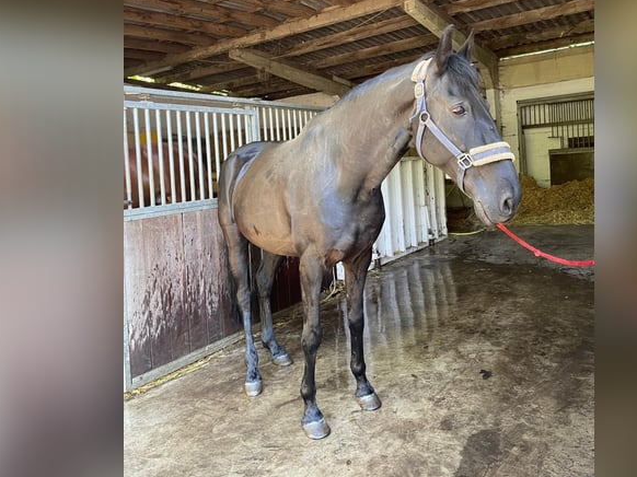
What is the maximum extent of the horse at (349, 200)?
It comes to about 2.16 m.
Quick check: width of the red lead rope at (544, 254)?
Approximately 0.02 m.
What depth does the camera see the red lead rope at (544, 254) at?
Somewhere near 2.99 m.
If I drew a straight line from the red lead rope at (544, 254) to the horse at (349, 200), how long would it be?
roughly 1.27 m
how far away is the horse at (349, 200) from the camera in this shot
The depth is 2.57 m.
